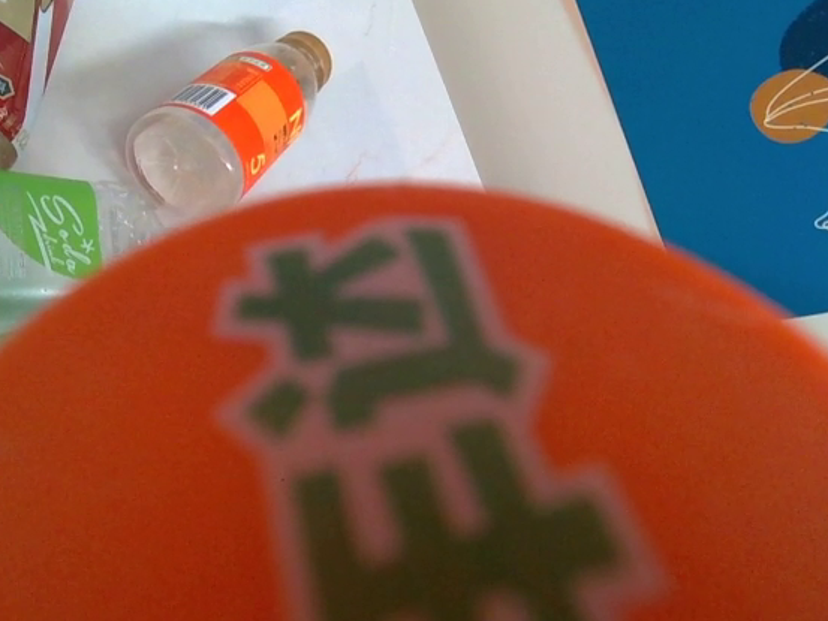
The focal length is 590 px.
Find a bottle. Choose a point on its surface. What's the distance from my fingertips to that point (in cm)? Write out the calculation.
Where the fingertips would meet: at (373, 493), depth ≈ 9.4 cm
Bottle: at (201, 148), depth ≈ 26.2 cm
Ahead = object depth − fingertip depth = 26.2 − 9.4 = 16.8 cm
Right of the fingertips ≈ -7.4 cm
Down from the fingertips ≈ -9.1 cm
Total distance = √(ahead² + right² + down²) = √(16.8² + (-7.4)² + (-9.1)²) = 20.5 cm
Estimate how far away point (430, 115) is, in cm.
54.6
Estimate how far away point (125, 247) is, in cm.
22.2
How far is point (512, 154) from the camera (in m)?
0.640
